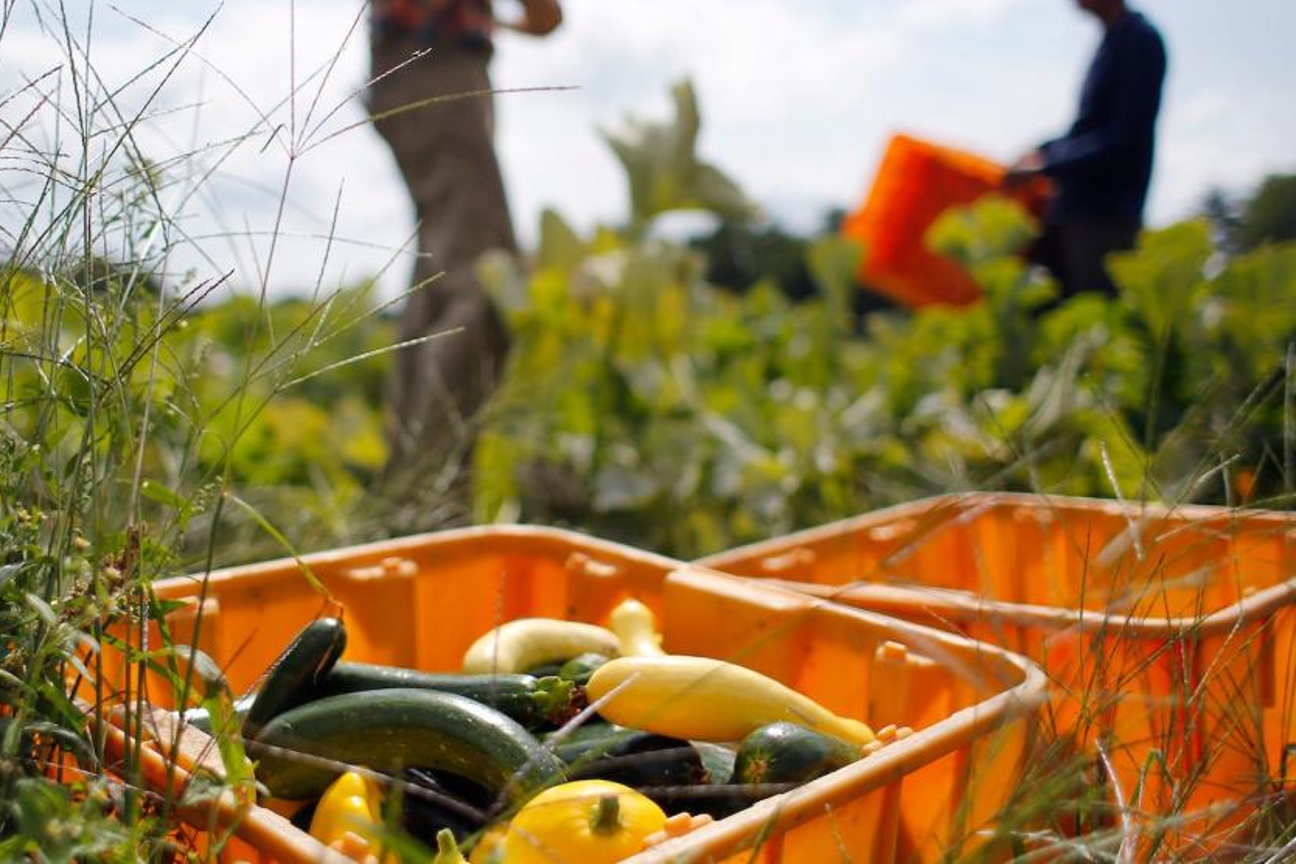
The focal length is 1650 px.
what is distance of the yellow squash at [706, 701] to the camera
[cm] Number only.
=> 109.7
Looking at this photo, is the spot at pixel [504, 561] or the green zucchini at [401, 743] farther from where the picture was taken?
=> spot at pixel [504, 561]
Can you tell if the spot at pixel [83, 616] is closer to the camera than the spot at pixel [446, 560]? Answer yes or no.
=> Yes
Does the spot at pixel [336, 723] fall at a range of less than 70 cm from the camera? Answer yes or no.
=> No
